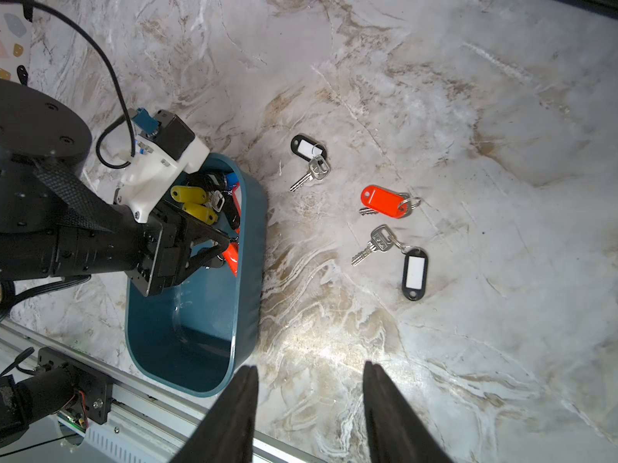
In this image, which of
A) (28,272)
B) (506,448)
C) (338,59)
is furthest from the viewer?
(338,59)

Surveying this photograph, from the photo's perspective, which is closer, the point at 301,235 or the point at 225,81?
the point at 301,235

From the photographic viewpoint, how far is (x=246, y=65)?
342 millimetres

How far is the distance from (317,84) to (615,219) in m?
0.297

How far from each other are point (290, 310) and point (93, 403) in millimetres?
389

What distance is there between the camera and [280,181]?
320 mm

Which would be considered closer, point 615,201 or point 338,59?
point 615,201

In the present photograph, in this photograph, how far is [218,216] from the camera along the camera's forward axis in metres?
0.351

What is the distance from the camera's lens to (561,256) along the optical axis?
0.219 m

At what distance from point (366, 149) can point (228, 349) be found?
0.286 metres

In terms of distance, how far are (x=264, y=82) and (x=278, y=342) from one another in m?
0.304

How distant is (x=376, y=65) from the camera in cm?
28.0

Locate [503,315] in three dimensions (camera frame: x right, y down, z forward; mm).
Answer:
(175, 71, 233)

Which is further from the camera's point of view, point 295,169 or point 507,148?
point 295,169

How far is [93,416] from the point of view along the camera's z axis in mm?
427

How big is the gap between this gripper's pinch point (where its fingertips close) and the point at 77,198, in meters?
0.181

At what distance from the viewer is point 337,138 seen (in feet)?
0.965

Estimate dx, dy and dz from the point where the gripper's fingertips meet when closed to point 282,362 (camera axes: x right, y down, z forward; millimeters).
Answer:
(-33, 96, 218)

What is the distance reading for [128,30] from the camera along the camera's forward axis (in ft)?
1.414

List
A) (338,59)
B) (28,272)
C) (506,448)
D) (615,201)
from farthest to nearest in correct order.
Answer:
1. (338,59)
2. (506,448)
3. (615,201)
4. (28,272)

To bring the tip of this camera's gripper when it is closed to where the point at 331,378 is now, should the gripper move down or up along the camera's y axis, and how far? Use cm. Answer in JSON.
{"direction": "down", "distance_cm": 10.3}

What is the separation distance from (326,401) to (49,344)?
550 millimetres

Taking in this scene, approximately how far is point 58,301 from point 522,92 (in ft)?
2.452

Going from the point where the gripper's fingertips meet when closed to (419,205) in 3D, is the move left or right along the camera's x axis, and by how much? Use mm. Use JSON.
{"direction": "right", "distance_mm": 109}

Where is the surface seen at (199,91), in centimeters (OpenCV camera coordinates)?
(-15.5, -18.6, 37.1)

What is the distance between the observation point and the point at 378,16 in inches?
11.02

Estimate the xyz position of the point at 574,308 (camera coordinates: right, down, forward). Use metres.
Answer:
(0.222, 0.060, 0.215)
